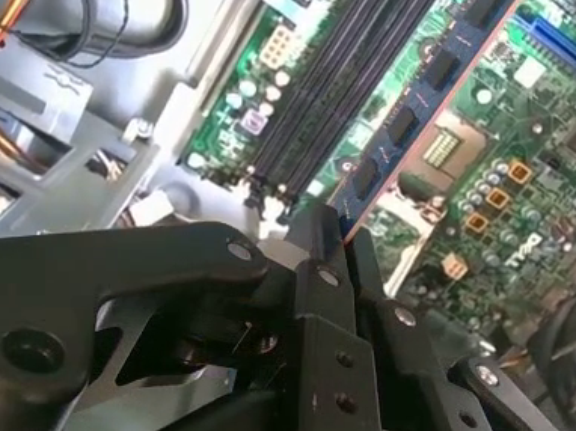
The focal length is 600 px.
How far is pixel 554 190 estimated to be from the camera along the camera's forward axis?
339mm

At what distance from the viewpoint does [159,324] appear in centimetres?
10.2

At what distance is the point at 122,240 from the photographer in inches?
3.81

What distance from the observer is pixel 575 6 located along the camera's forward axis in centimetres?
29.8

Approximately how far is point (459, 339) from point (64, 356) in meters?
0.354

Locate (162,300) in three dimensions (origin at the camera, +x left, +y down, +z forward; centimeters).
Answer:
(2.0, 1.4, 9.5)

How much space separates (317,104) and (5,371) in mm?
268

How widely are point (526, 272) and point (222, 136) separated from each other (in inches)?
7.95

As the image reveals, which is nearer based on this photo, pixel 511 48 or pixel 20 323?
pixel 20 323

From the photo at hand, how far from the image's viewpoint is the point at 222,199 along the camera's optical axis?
1.182 ft

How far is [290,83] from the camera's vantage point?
0.314 meters

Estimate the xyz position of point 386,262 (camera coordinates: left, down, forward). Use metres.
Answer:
(-0.060, 0.029, 0.362)

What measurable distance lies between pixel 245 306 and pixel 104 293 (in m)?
0.032

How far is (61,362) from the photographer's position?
0.069 metres

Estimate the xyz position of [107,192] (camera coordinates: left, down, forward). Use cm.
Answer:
(8.4, -1.0, 28.1)

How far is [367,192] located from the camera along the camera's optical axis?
155 mm

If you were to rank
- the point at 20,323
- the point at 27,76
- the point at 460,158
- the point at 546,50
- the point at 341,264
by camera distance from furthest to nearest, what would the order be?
the point at 460,158
the point at 546,50
the point at 27,76
the point at 341,264
the point at 20,323

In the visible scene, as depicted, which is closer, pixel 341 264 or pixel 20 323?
pixel 20 323

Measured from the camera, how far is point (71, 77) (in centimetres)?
27.8

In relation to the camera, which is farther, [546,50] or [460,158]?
[460,158]

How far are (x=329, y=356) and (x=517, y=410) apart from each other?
3.9 centimetres

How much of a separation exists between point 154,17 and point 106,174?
0.283 ft

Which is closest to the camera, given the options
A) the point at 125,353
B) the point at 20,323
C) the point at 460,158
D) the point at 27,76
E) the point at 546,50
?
the point at 20,323
